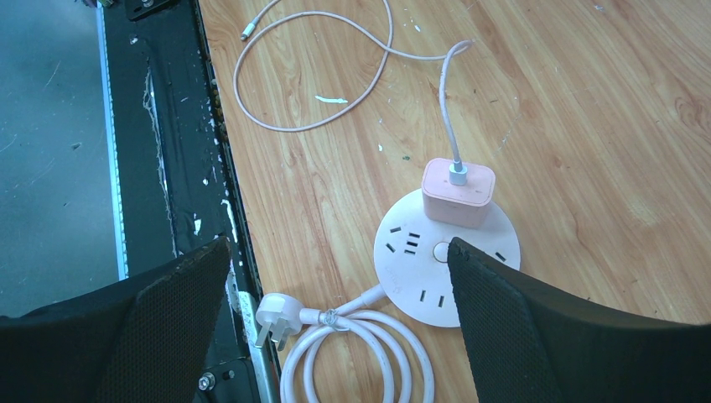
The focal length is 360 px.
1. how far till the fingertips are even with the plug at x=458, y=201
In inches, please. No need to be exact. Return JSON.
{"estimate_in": 2}
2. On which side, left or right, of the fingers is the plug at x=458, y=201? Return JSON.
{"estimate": "right"}
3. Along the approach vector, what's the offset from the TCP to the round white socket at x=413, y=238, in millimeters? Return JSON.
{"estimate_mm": 65}
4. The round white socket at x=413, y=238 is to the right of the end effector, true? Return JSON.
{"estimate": true}
